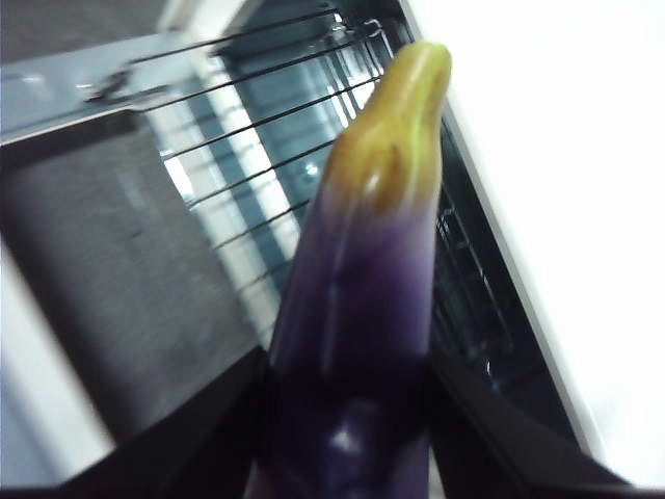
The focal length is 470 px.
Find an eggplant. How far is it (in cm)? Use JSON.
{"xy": [358, 344], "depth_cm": 9.0}
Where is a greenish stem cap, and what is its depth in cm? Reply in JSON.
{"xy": [400, 125], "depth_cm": 9.7}
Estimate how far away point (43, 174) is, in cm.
25.0
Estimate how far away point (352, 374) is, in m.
0.090
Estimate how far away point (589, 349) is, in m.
0.203
